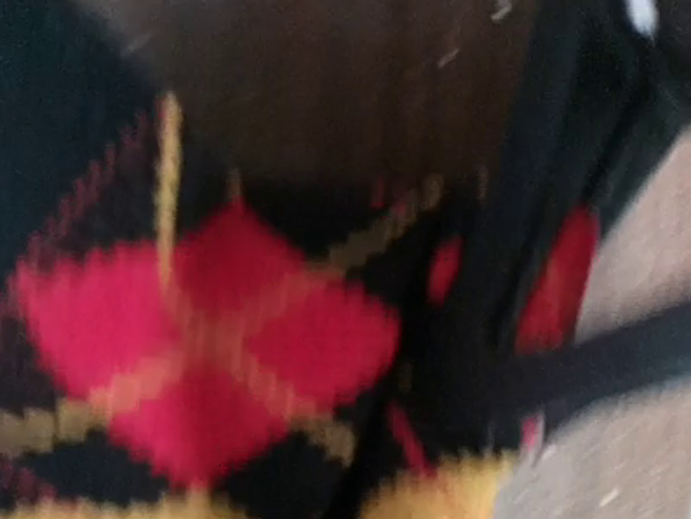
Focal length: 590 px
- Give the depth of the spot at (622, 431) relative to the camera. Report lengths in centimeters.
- 13 centimeters
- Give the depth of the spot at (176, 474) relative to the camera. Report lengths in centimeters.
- 7 centimeters
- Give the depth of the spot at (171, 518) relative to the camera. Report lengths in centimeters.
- 7 centimeters
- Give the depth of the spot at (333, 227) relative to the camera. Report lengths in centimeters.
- 9 centimeters
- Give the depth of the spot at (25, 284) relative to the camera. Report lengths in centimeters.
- 7 centimeters
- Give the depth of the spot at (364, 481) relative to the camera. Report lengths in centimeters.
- 8 centimeters
